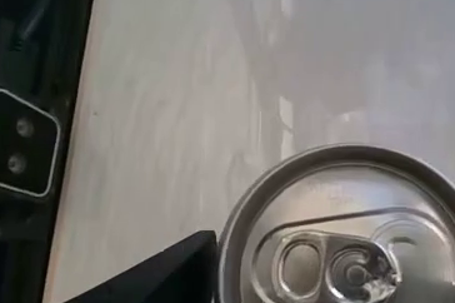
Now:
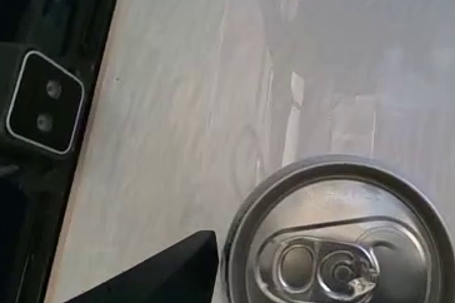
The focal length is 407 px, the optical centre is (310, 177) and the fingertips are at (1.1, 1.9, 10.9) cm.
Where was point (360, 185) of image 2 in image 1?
[372, 173]
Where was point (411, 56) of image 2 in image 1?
[395, 66]
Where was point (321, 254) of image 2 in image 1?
[330, 253]
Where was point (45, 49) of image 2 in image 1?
[13, 87]
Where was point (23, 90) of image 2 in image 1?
out of view
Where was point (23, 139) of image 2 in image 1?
out of view
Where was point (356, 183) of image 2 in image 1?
[367, 171]
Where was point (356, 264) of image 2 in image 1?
[372, 264]
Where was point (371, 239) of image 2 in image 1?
[388, 235]
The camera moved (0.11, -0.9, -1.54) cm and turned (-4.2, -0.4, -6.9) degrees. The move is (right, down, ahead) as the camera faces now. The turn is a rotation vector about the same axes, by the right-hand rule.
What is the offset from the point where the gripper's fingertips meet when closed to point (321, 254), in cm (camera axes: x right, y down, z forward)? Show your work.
Same point in image 1: (330, 253)
Lens distortion: small
With the camera's turn undone = (330, 253) rotated by (4.2, 0.4, 6.9) degrees = (325, 225)
Shift in y = 225 - 254 = -29 px
Pixels from centre = 225 - 177 = 48 px
Depth = (focal length * move down - pixels from centre * move ahead) / shift = (407 * (-0.9) - 48 * (-1.54)) / (-29) = (-366.3 - (-73.92)) / (-29) = -292.38 / (-29) = 10.1 cm
Right of the camera = (x - centre x) * depth / focal length = (321 - 310) * 10.1 / 407 = 0.3 cm
Down from the camera = (y - centre y) * depth / focal length = (254 - 177) * 10.1 / 407 = 1.9 cm
From the fingertips = (right, down, depth) - fingertips = (0.3, 1.9, 10.1) - (1.1, 1.9, 10.9) = (-0.8, 0.0, -0.8) cm
Between the fingers? yes
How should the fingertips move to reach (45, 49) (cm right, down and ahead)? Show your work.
Same point in image 1: (13, 87)
Lens distortion: small
With the camera's turn undone = (13, 87) rotated by (4.2, 0.4, 6.9) degrees = (26, 20)
Shift in y = 20 - 49 = -29 px
Pixels from centre = 20 - 177 = -157 px
Depth = (focal length * move down - pixels from centre * move ahead) / shift = (407 * (-0.9) - (-157) * (-1.54)) / (-29) = (-366.3 - 241.78) / (-29) = -608.08 / (-29) = 21.0 cm
Right of the camera: about -13.9 cm
Down from the camera: about -6.7 cm
From the fingertips = (right, down, depth) - fingertips = (-13.9, -6.7, 21.0) - (1.1, 1.9, 10.9) = (-15.0, -8.6, 10.1) cm
Between the fingers? no
